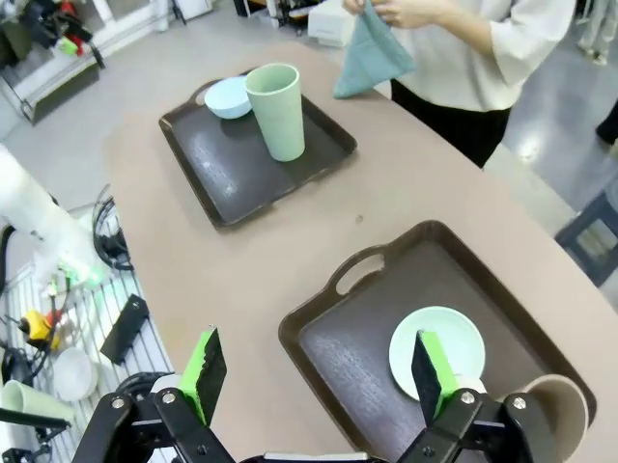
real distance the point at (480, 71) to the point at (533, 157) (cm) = 122.5
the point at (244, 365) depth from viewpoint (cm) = 44.6
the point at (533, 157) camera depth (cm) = 151.2
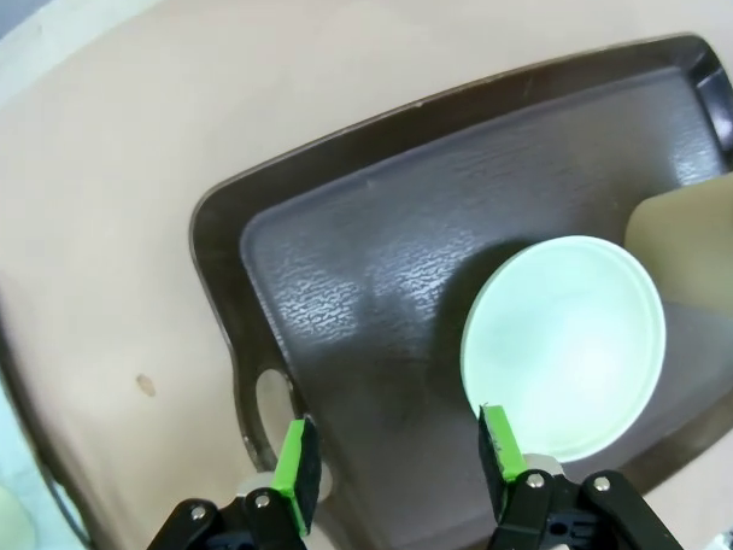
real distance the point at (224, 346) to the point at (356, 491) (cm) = 12.1
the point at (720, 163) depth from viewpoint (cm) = 28.6
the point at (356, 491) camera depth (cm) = 25.1
